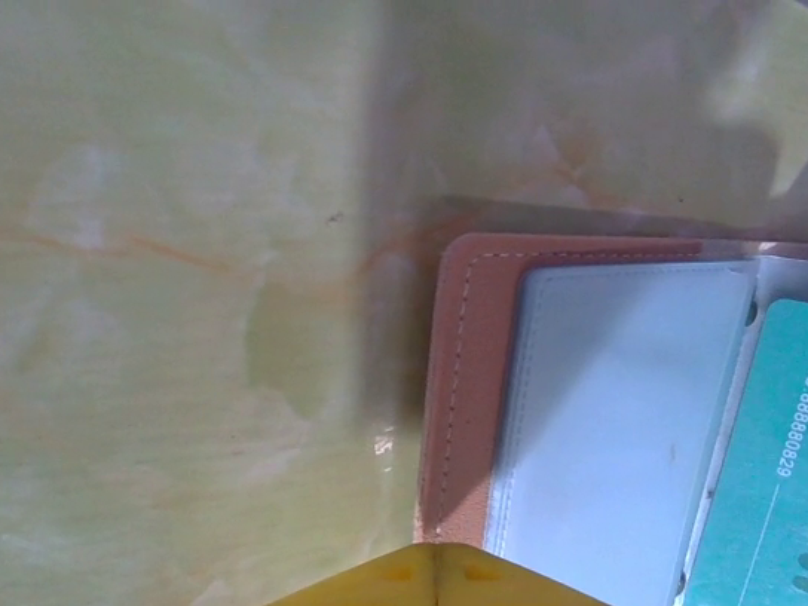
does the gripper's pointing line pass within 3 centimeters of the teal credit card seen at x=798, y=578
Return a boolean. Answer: false
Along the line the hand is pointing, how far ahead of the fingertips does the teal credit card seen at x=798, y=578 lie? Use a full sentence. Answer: The approach depth from the fingertips to the teal credit card seen at x=798, y=578 is about 0.5 inches.
